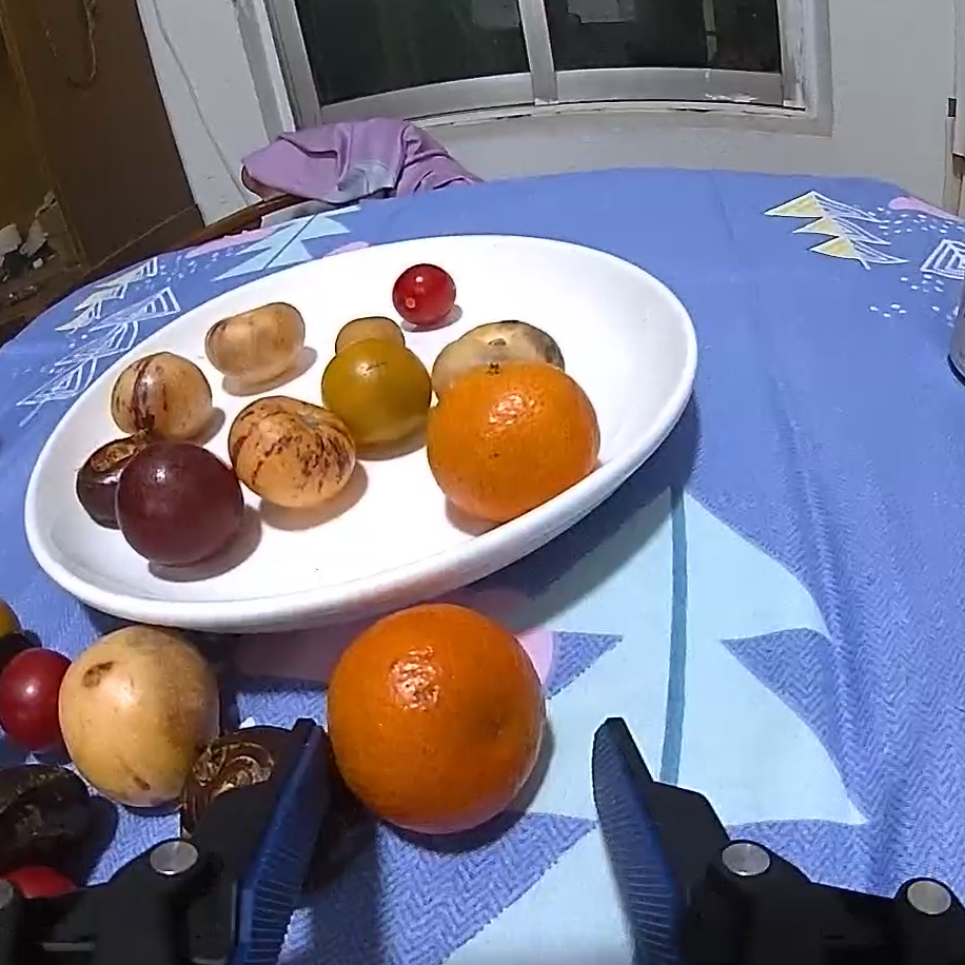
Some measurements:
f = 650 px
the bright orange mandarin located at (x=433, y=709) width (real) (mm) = 41
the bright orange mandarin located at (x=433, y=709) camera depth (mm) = 113
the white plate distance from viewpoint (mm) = 239
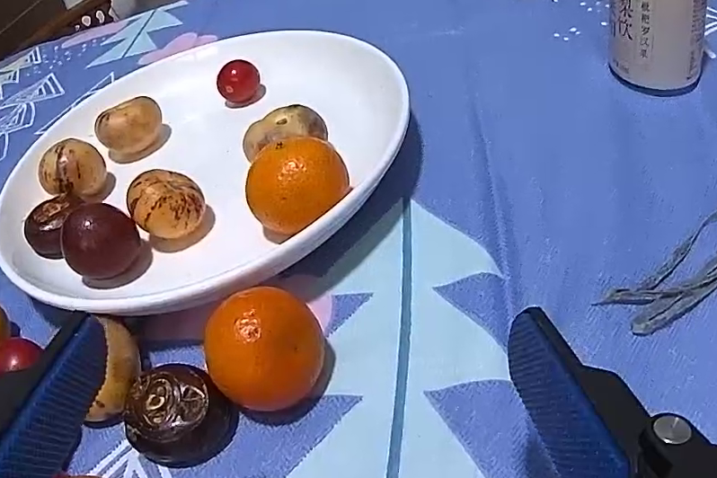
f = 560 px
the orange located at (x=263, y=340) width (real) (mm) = 43
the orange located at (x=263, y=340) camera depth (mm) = 183
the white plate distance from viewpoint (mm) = 365
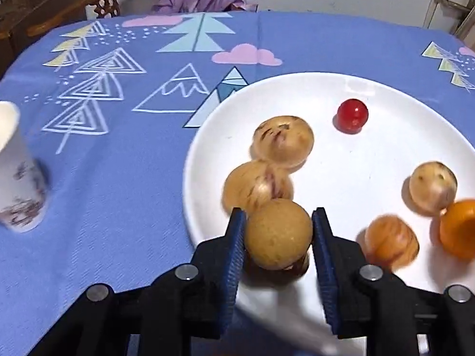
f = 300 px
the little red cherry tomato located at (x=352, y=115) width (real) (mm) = 29
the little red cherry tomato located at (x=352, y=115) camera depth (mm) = 261
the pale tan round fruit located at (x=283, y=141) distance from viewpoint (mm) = 211
